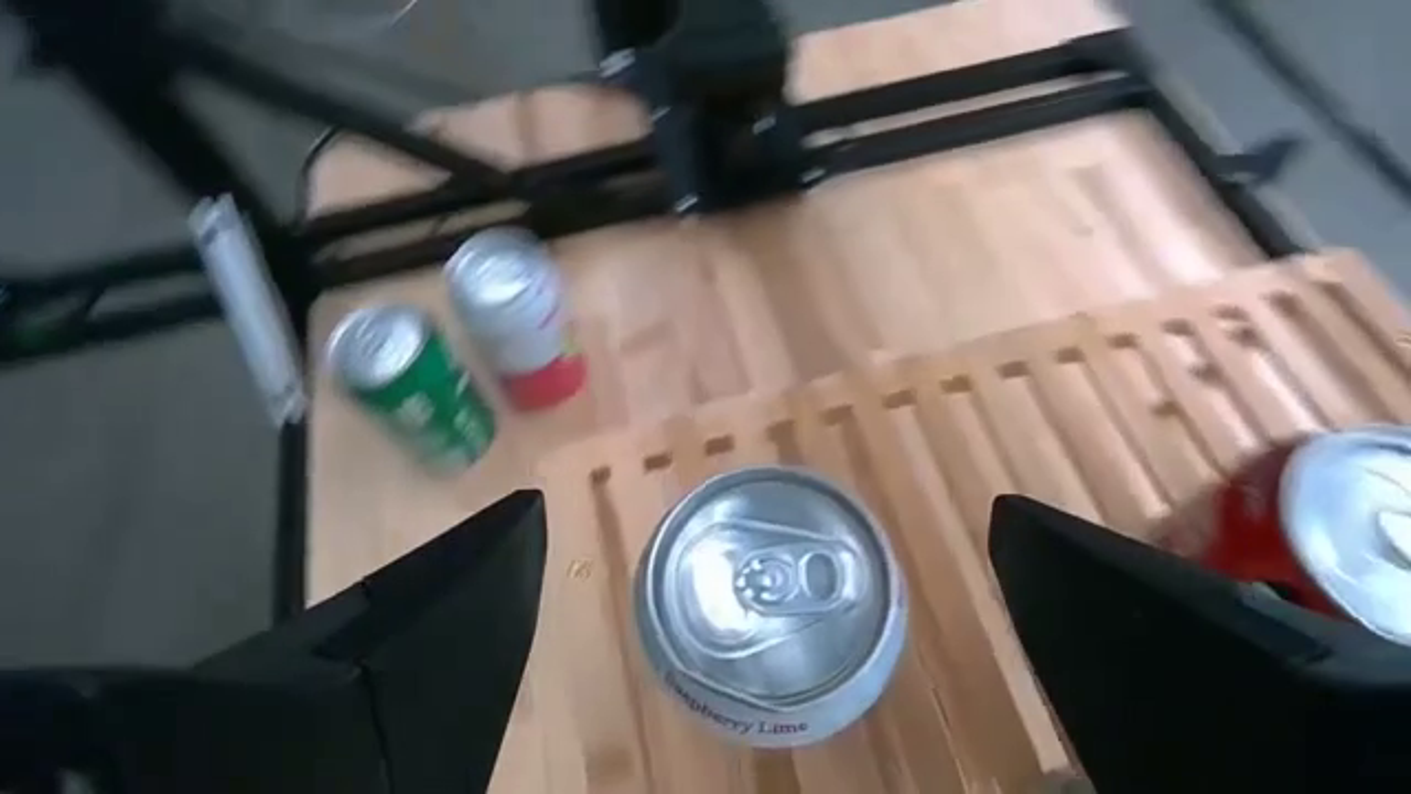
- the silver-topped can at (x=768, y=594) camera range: 0.162 m.
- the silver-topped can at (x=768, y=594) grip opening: 0.063 m.
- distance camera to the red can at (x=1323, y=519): 0.159 m.
